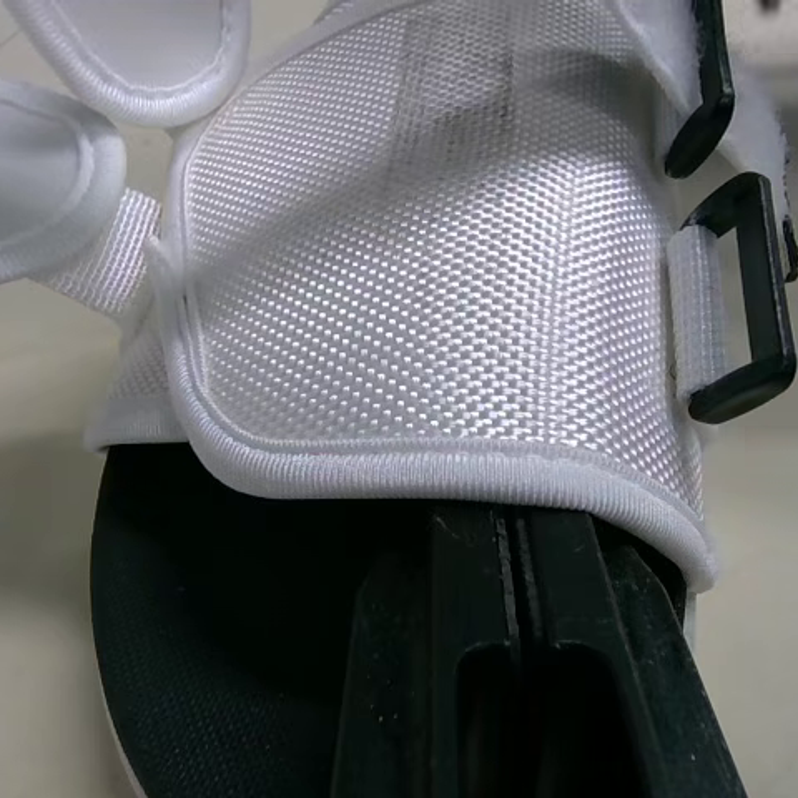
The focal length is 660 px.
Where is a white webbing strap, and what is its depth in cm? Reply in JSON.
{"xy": [102, 281], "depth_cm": 12.3}
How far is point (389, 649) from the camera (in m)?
0.06
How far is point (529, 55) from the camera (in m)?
0.10
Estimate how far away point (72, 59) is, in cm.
11.2
